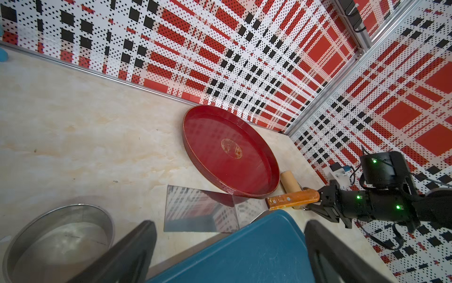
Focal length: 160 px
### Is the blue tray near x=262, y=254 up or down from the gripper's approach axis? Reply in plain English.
In the gripper's frame, pointing straight at the blue tray near x=262, y=254 requires the gripper to move down.

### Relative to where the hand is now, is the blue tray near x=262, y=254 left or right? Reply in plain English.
Aligning the TCP with the blue tray near x=262, y=254 requires a shift to the right.

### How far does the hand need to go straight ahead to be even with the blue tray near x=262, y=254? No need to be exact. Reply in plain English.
Only counting the approach direction, the blue tray near x=262, y=254 is forward of the fingertip plane by 4 inches.

